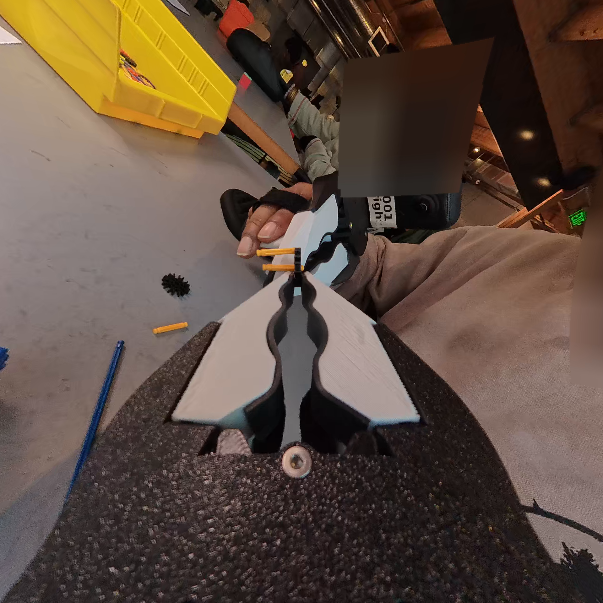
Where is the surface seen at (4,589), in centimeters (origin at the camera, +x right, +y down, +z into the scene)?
(-10.4, 10.1, 8.9)

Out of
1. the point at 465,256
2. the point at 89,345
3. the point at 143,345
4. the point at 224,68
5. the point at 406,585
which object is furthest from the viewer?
the point at 224,68

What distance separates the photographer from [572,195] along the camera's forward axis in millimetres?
4050

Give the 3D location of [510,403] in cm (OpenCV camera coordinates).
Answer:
(16.9, 8.2, 20.4)

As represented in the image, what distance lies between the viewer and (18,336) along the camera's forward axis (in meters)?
0.130

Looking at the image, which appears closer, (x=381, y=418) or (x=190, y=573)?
(x=190, y=573)

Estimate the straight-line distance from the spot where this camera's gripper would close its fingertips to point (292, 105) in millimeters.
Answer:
1343

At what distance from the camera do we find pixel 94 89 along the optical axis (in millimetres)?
269

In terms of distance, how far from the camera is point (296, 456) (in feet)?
0.174

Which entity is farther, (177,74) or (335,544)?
(177,74)

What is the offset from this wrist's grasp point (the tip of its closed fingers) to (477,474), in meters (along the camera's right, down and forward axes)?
(0.038, 0.051, -0.099)

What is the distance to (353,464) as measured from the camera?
0.052 m

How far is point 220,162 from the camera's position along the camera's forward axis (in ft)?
1.488

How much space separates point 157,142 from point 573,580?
55.4cm

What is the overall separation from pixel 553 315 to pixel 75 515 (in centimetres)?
32.8

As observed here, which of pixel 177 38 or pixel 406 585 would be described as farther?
pixel 177 38

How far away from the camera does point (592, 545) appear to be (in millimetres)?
150

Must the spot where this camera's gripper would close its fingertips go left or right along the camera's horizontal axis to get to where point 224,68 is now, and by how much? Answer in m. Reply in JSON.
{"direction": "left", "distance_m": 0.223}

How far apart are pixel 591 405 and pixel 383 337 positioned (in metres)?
0.211

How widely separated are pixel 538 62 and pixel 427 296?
4.747 metres

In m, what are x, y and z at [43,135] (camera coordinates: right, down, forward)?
(-0.221, -0.143, 0.217)

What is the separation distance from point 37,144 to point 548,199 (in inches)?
244.15

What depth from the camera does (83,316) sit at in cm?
15.7

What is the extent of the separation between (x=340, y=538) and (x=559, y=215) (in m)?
6.725

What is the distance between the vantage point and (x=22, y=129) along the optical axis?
0.205 meters

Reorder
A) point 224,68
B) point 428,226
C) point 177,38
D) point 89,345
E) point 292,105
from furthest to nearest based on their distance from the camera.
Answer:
point 292,105 → point 224,68 → point 177,38 → point 428,226 → point 89,345

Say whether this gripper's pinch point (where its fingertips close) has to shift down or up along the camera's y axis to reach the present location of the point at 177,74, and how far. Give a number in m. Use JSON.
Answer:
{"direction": "up", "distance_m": 0.354}
